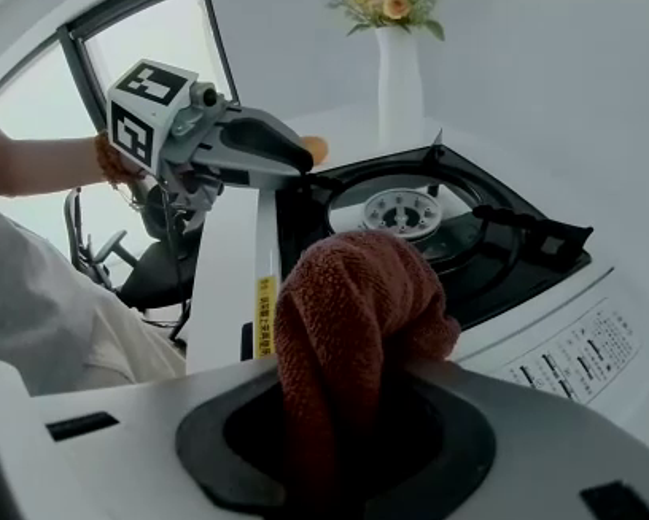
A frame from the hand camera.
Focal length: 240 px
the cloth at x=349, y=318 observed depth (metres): 0.073
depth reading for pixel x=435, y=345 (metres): 0.100
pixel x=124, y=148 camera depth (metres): 0.172
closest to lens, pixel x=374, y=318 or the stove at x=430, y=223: pixel x=374, y=318
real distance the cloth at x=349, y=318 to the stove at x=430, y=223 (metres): 0.137
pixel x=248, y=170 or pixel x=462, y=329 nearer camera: pixel x=462, y=329
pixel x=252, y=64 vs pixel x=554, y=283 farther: pixel x=252, y=64
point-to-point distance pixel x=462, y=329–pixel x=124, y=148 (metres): 0.298
